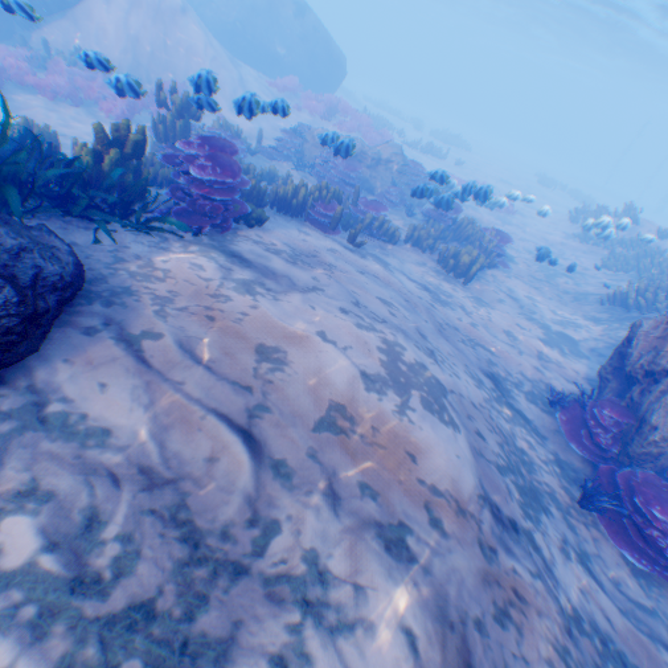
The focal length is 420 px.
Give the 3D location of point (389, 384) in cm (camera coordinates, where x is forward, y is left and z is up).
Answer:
(452, -59, -52)

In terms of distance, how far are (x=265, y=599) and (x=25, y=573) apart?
1.22 metres

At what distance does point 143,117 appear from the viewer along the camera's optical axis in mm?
14305

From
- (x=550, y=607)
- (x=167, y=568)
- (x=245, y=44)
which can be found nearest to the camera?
(x=167, y=568)

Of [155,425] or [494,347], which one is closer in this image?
[155,425]

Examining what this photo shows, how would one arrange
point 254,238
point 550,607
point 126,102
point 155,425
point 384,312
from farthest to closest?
point 126,102, point 254,238, point 384,312, point 550,607, point 155,425

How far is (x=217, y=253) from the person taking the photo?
5.65m

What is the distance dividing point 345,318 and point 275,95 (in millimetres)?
19179

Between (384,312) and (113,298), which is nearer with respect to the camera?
(113,298)

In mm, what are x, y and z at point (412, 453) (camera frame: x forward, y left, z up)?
(3820, -688, -1038)

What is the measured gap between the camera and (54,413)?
2.85 meters

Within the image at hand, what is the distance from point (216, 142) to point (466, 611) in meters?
7.21

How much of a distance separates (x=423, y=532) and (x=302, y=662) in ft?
4.26

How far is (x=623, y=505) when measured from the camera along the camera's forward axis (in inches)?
236

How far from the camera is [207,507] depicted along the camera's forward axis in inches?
106

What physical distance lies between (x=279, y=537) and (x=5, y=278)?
8.86ft

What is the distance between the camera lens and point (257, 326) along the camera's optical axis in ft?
14.2

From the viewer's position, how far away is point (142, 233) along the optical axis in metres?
5.53

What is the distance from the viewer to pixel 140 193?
5.98m

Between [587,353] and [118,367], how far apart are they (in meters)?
11.0

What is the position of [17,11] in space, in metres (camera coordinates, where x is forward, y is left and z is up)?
(6.10, 4.82, 4.93)

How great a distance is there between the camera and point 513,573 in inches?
147
